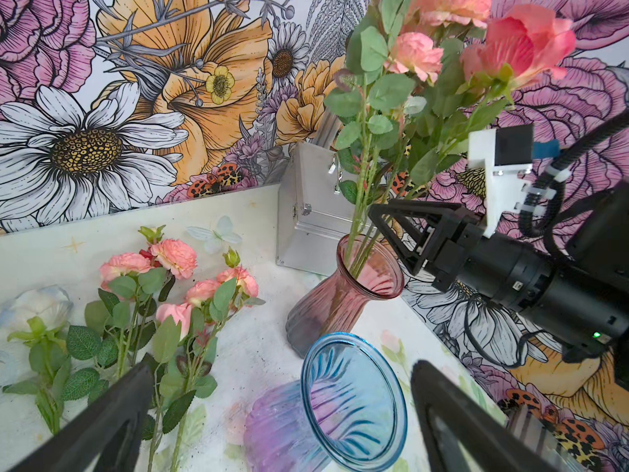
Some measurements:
whats the distance gripper tips -> the pink rose @ (173, 253)
(in m) Use a full sentence.

The gap between the jaw tips and the pink rose @ (173, 253) is about 0.38 metres.

Determine how far the end effector tips are from the pink vase. (in m) Use a full sentence.

The gap from the gripper tips to the pink vase is around 0.32 metres.

